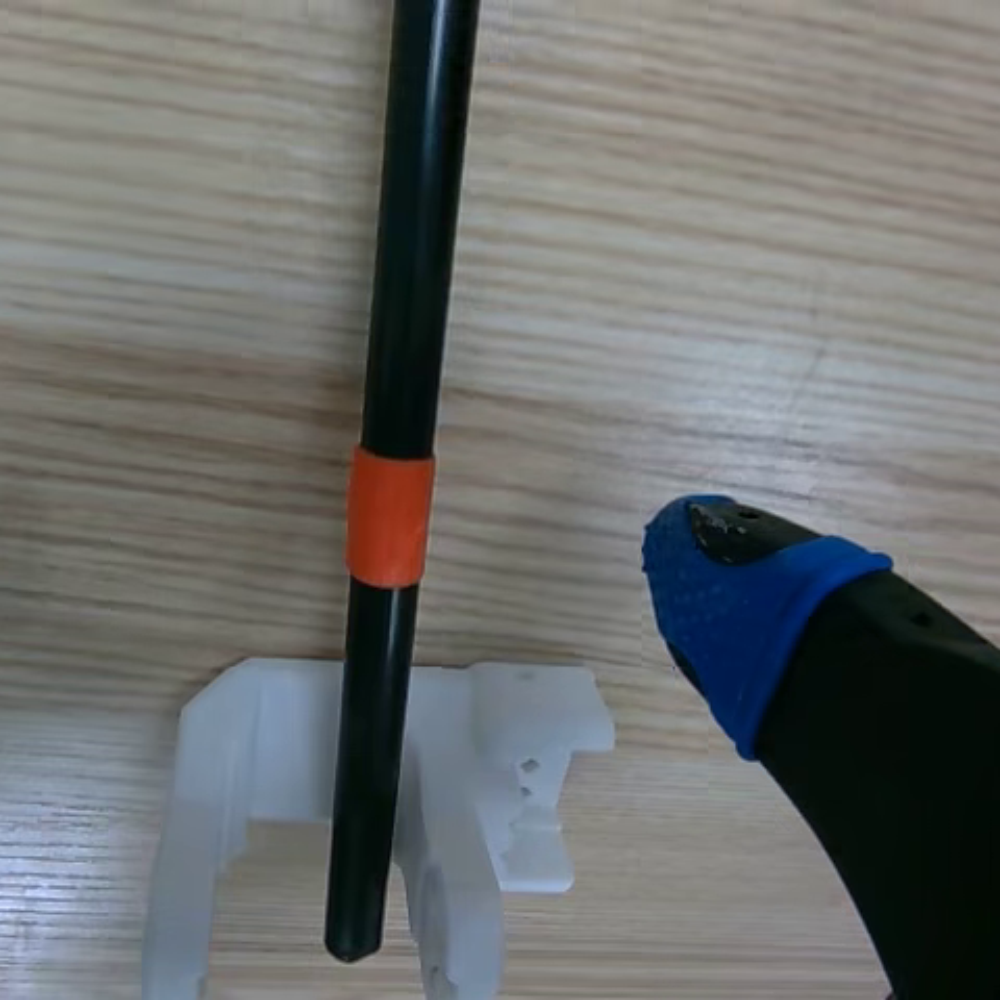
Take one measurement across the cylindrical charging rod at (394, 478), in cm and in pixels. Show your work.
True size ~ 1.2 cm
Edge pixels: (352, 475), (429, 482)
Size in the image = sqrt((429 - 352)**2 + (482 - 475)**2) = 77 px
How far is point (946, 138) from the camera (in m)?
0.139
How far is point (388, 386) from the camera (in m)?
0.122
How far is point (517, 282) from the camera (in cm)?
14.3
